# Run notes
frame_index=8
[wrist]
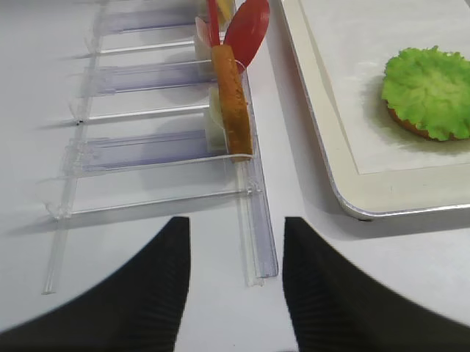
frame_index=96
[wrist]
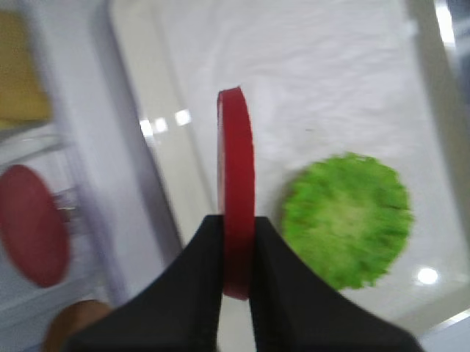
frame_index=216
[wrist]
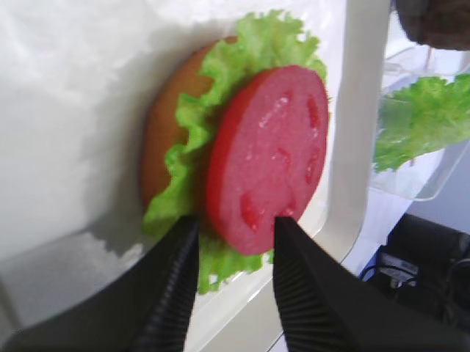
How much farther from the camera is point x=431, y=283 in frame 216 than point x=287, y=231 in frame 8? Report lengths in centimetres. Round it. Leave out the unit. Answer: 39
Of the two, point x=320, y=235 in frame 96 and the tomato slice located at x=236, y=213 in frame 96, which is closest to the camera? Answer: tomato slice located at x=236, y=213 in frame 96
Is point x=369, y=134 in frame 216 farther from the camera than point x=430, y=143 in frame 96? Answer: nope
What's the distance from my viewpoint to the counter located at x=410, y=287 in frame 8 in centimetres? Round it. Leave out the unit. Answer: 27
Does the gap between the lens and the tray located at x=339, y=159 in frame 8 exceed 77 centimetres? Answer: nope
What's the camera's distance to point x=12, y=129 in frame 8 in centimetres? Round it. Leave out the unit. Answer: 38
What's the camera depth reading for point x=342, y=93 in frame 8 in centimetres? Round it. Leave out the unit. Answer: 38
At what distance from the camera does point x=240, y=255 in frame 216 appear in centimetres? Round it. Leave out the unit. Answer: 16
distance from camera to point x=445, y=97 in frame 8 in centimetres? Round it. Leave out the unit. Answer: 34
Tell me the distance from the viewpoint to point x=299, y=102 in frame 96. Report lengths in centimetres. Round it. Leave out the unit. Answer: 30
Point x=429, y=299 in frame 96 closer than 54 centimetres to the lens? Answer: yep
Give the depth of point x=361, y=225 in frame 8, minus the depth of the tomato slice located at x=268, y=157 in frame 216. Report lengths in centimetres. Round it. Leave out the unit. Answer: 16
